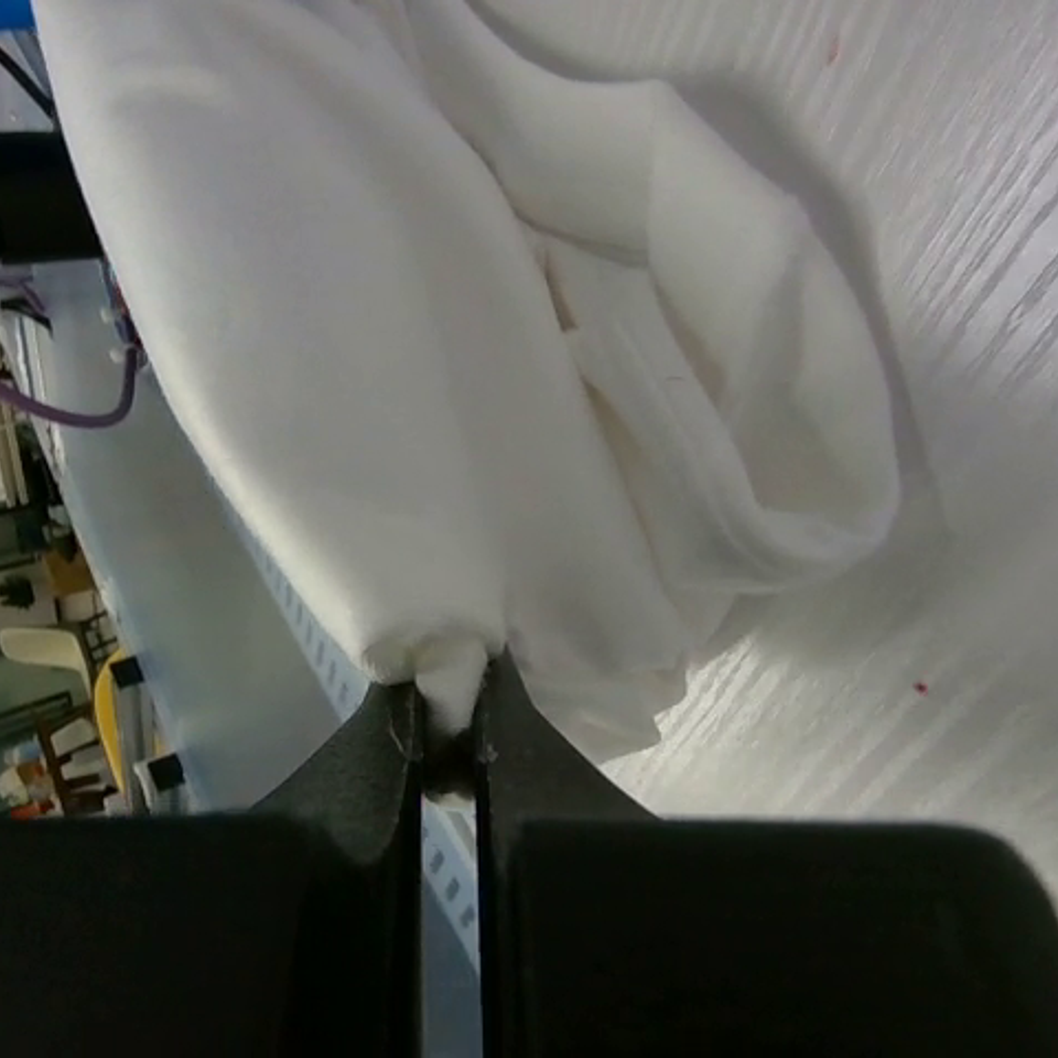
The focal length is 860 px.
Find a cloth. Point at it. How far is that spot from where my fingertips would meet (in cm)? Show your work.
Where the fingertips would meet: pixel (454, 651), depth ≈ 14.9 cm
Cloth: pixel (521, 369), depth ≈ 15.8 cm
Forward = object depth - fingertip depth = 15.8 - 14.9 = 0.9 cm
Right of the fingertips ≈ 1.2 cm
Down from the fingertips ≈ -5.0 cm
Total distance = sqrt(forward^2 + right^2 + down^2) = sqrt(0.9^2 + 1.2^2 + (-5.0)^2) = 5.2 cm
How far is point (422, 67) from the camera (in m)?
0.198
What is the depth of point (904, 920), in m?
0.031
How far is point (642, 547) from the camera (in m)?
0.163
